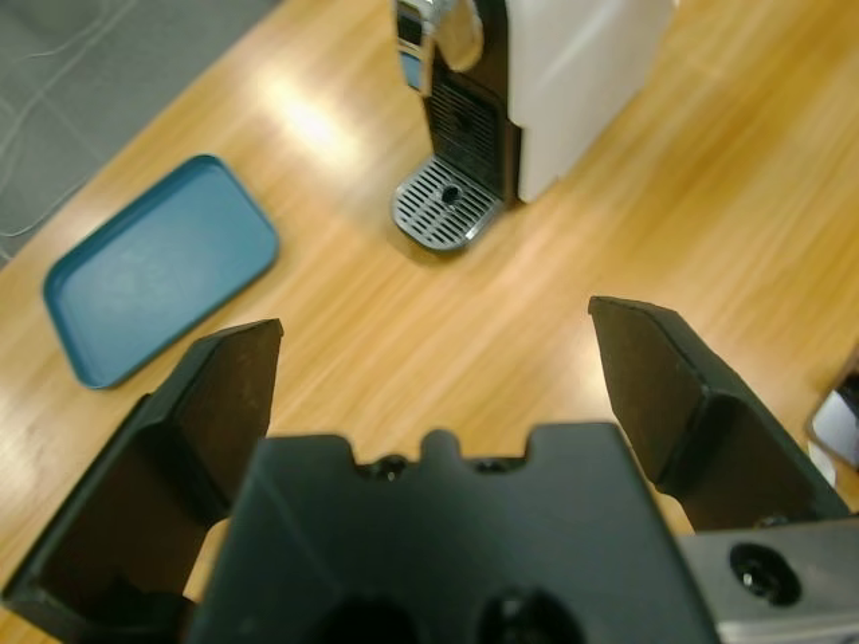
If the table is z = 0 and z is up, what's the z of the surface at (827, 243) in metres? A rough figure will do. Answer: 0.00
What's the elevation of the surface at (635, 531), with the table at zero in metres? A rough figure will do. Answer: 0.28
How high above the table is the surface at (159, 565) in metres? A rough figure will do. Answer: 0.26
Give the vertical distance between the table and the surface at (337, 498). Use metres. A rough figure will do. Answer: 0.28
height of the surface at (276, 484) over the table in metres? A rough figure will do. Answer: 0.28
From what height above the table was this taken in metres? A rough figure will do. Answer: 0.33
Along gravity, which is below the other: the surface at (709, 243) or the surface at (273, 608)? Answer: surface at (709, 243)
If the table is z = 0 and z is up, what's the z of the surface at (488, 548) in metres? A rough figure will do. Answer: 0.28
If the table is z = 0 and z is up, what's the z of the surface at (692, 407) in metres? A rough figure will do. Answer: 0.25
